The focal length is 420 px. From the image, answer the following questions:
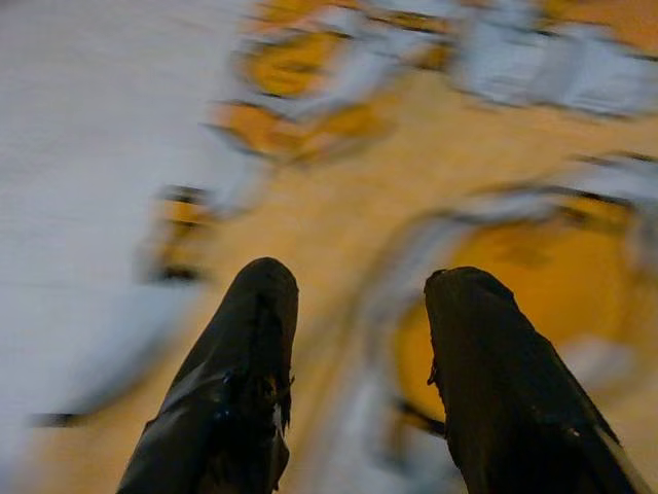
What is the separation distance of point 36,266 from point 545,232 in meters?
0.365

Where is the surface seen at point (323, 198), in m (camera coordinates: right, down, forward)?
(-0.004, -0.034, 0.303)

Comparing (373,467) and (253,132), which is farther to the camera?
(253,132)

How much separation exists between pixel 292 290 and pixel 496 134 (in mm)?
277

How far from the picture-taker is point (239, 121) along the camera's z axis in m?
0.414

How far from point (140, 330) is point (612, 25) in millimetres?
488

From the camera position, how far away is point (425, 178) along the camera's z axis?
0.974 ft

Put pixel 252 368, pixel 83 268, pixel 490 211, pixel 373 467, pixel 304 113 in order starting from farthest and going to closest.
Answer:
pixel 304 113, pixel 83 268, pixel 490 211, pixel 373 467, pixel 252 368

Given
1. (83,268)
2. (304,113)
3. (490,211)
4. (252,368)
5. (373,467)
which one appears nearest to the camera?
(252,368)

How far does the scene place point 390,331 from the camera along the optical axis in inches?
8.89

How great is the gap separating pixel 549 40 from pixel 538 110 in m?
0.121

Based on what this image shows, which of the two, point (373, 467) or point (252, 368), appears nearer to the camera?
point (252, 368)

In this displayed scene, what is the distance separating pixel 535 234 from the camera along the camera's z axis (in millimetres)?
243

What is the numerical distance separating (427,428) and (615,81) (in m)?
0.314

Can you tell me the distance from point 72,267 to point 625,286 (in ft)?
1.186

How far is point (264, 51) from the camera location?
523 millimetres

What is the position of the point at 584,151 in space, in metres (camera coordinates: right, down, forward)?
(0.173, -0.063, 0.280)

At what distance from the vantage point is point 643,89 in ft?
1.040

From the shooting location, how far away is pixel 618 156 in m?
0.269

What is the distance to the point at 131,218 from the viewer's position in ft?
1.120

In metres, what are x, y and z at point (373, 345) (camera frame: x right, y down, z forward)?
(0.024, 0.054, 0.223)

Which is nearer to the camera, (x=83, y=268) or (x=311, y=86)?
(x=83, y=268)

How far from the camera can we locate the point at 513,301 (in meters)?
0.085
